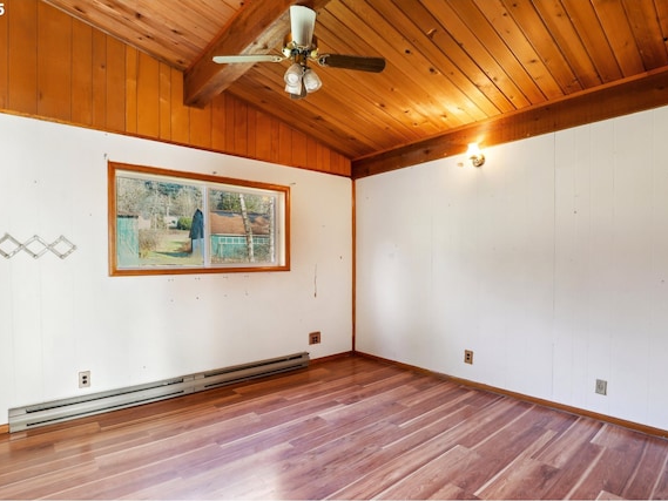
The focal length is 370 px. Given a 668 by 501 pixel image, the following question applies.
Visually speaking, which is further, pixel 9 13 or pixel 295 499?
pixel 9 13

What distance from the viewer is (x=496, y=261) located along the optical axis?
3.39 metres

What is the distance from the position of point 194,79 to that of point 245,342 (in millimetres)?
2539

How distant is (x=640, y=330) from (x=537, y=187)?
4.23 feet

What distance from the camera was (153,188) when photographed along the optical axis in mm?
3202

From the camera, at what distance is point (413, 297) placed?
4.05m

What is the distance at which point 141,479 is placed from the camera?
2038 mm

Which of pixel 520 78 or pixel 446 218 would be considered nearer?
pixel 520 78

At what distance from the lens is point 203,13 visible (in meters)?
2.61

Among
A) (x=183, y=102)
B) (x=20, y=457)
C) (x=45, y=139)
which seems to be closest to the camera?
(x=20, y=457)

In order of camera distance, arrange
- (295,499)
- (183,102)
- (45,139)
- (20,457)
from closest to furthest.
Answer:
(295,499)
(20,457)
(45,139)
(183,102)

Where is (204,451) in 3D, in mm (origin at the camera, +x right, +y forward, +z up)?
(-838, 2348, -1300)

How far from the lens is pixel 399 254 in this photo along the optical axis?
13.7 ft

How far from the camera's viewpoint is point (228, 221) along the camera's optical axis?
3.67 meters

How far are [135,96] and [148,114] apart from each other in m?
0.16

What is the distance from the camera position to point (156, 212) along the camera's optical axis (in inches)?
126

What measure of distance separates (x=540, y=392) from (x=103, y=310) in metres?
3.69

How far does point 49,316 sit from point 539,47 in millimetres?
3963

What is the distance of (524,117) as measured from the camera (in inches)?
125

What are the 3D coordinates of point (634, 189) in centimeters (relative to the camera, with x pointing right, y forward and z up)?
(215, 266, 44)

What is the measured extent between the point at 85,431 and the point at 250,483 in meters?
1.45

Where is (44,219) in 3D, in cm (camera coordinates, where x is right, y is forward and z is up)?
(-217, 268, 23)
